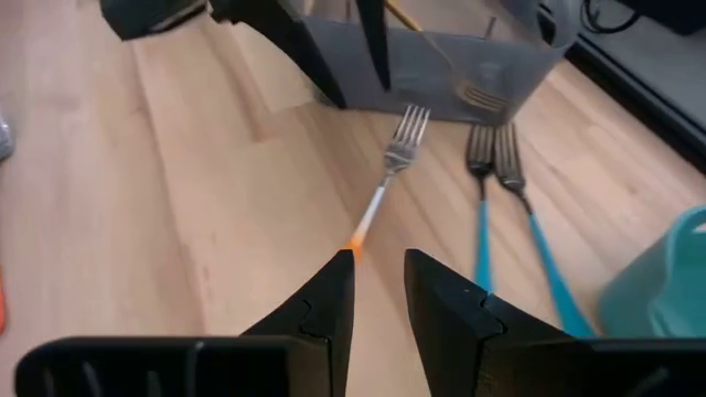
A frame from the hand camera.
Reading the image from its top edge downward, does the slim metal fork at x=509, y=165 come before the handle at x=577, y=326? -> Yes
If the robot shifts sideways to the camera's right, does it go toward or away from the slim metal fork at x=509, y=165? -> Toward
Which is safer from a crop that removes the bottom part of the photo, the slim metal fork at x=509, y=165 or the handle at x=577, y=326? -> The slim metal fork
